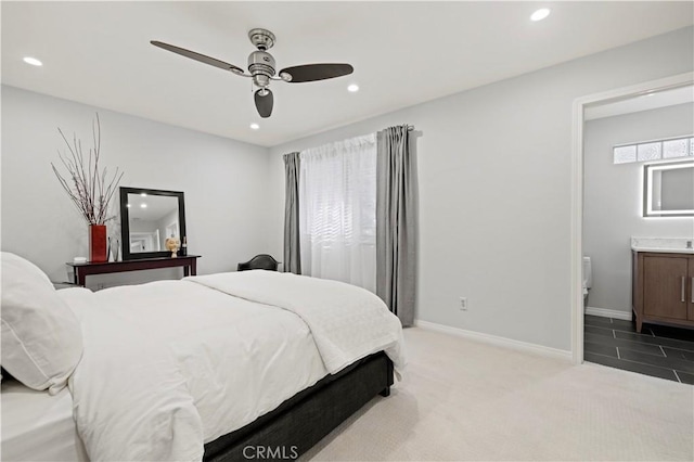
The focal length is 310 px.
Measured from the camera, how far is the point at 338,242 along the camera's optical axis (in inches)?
174

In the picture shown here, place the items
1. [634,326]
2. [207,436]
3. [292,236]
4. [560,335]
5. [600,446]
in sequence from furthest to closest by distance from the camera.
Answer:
1. [292,236]
2. [634,326]
3. [560,335]
4. [600,446]
5. [207,436]

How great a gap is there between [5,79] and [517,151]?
4.89m

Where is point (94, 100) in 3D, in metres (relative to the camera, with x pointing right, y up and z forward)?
(-2.76, 1.43, 3.43)

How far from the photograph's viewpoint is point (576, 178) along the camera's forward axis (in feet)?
8.73

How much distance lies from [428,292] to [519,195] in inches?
54.8

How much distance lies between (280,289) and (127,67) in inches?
94.8

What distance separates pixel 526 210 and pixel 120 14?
11.6ft

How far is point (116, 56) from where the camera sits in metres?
2.57

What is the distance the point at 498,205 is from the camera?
3105mm

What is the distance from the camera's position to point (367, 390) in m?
1.96

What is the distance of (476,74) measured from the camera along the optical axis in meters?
2.95

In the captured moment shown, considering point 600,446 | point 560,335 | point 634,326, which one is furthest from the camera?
point 634,326

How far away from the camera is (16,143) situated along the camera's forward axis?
3.12 m

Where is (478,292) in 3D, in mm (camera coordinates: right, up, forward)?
(1356, -630, 3225)

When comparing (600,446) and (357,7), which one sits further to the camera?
(357,7)

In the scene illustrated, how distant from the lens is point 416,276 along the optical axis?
12.0 ft

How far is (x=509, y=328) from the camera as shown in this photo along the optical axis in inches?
120

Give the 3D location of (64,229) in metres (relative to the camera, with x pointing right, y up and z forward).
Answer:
(-3.07, 0.02, 3.40)

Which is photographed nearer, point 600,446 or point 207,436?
point 207,436

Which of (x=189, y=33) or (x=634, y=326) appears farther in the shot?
(x=634, y=326)

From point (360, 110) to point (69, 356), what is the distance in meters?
3.56

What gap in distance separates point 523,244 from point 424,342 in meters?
1.35
